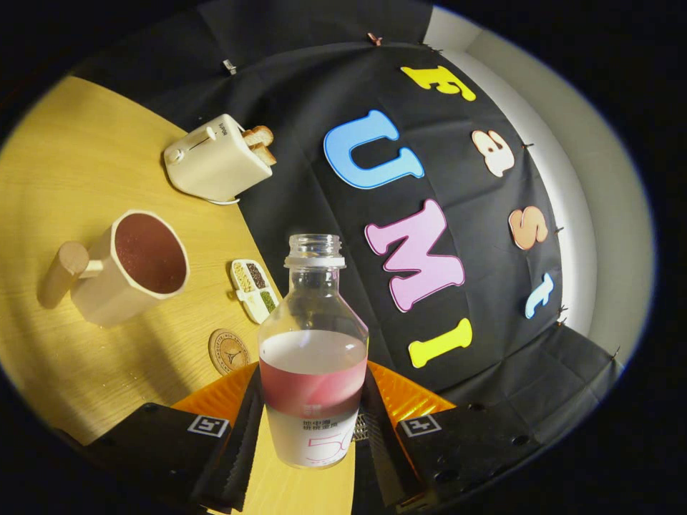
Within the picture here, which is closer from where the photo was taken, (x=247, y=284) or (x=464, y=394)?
(x=247, y=284)

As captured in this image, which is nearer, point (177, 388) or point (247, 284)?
point (177, 388)

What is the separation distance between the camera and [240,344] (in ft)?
0.992

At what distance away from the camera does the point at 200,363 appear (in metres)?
0.214

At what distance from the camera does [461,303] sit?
801mm

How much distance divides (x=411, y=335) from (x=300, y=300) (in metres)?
0.793

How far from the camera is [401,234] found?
2.514ft

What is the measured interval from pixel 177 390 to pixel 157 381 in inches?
0.95

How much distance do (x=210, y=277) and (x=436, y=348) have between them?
0.834 meters

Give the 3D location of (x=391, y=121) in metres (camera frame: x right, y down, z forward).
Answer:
(0.197, -0.595, 0.741)

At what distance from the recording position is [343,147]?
738mm

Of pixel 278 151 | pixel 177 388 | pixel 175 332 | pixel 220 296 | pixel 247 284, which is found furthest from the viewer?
pixel 278 151

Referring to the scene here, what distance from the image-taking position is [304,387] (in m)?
0.094

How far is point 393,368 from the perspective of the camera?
0.798m

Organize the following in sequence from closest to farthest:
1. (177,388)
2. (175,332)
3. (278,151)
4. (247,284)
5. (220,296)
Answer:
(177,388)
(175,332)
(220,296)
(247,284)
(278,151)

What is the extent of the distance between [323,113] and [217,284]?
30.93 inches

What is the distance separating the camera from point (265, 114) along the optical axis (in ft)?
2.335

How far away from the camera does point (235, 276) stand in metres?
0.401

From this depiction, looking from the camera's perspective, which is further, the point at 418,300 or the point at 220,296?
the point at 418,300

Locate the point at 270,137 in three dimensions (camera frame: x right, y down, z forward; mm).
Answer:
(-162, -329, 470)

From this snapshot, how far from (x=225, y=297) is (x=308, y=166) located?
1.921ft

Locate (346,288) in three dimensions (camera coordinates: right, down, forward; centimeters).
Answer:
(0.9, 11.7, 76.5)

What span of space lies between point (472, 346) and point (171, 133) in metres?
1.418
